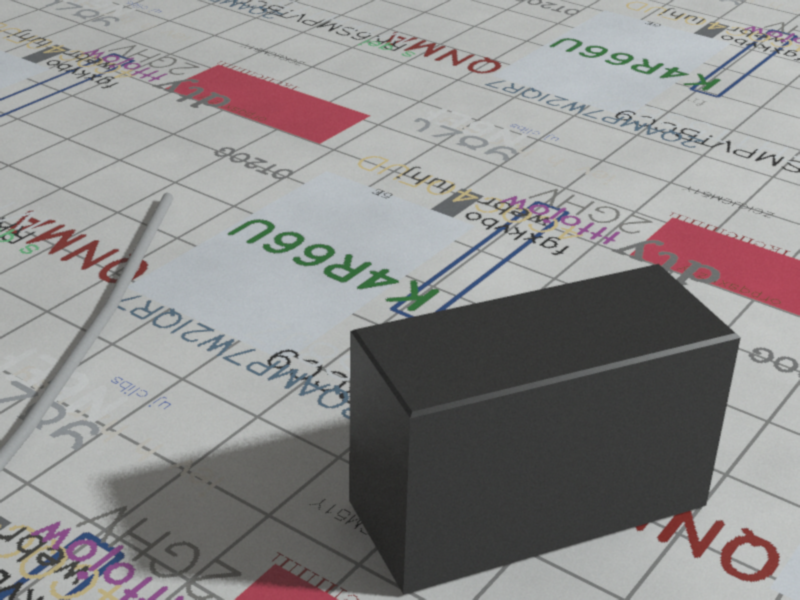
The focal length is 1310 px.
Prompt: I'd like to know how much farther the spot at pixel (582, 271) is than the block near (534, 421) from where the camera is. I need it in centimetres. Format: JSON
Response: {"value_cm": 16.1}

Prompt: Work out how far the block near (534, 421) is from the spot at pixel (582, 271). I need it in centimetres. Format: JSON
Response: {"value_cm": 17.0}

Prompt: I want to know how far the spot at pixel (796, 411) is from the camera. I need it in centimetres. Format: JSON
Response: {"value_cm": 43.1}

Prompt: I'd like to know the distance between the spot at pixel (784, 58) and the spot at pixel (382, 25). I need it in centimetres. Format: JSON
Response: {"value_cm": 21.4}

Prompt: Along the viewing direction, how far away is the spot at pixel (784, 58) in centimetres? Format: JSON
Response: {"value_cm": 68.7}

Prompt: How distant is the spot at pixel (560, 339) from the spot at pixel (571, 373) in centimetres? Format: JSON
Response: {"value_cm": 1.5}

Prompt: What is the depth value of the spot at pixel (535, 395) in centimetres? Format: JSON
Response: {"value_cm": 33.6}

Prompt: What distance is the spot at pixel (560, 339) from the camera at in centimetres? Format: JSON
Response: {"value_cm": 35.1}

